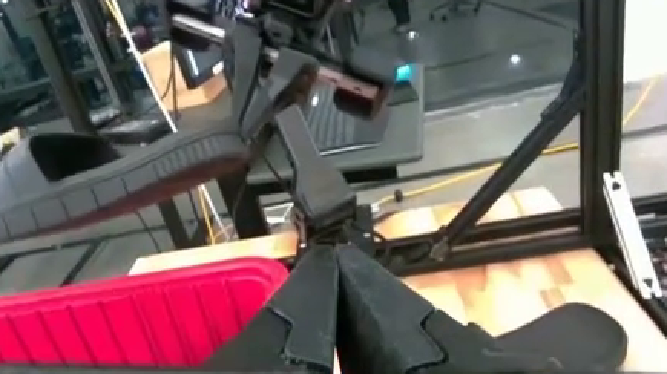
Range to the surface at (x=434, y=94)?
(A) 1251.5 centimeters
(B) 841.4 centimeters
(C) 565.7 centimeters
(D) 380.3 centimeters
(D) 380.3 centimeters
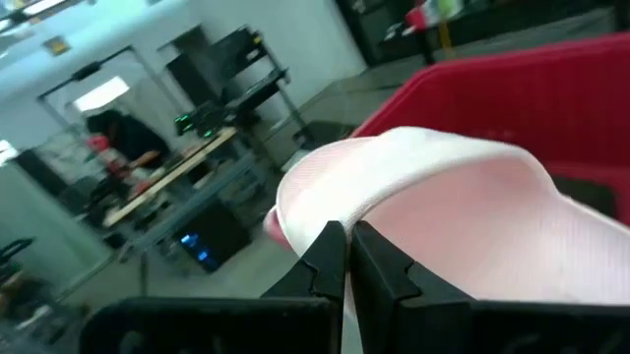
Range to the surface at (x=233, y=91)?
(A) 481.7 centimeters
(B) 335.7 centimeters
(B) 335.7 centimeters
